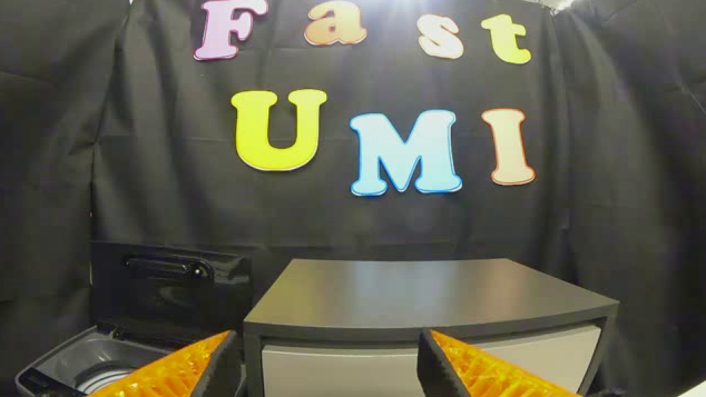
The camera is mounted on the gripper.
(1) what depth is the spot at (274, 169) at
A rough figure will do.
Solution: Approximately 117 centimetres
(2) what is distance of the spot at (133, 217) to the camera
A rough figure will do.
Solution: Approximately 103 centimetres
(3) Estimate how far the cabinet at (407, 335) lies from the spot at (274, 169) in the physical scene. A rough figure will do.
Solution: Approximately 95 centimetres
